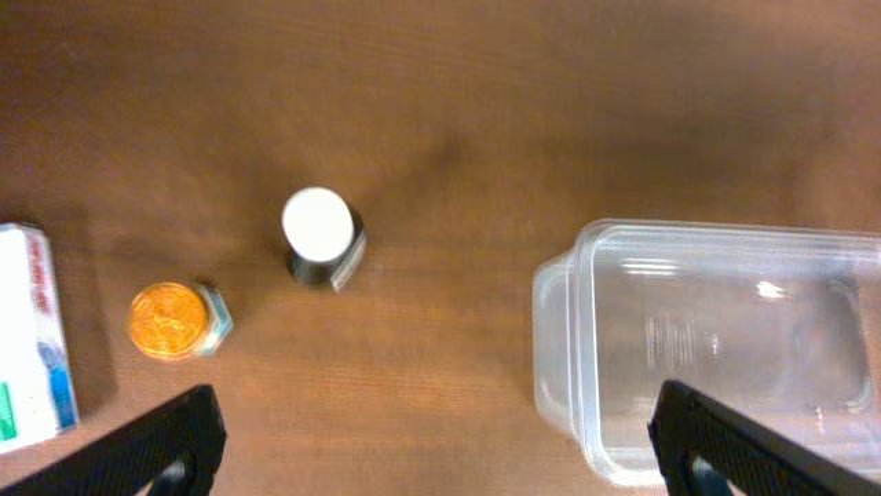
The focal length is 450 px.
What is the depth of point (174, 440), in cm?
7.8
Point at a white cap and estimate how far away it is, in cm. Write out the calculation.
Position in the image: (317, 215)
Edges: (301, 190), (335, 258)
Size in the image = √((335 − 301)² + (258 − 190)²) = 76 px
Real size ≈ 3.4 cm
Distance = focal length × real size / size in the image = 450 × 3.4 / 76 = 20.1 cm
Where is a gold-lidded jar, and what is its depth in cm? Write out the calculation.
Position in the image: (170, 310)
Edges: (131, 316), (208, 326)
Size in the image = √((208 − 131)² + (326 − 316)²) = 78 px
Real size ≈ 3.9 cm
Distance = focal length × real size / size in the image = 450 × 3.9 / 78 = 22.5 cm
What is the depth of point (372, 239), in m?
0.317
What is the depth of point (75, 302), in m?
0.277
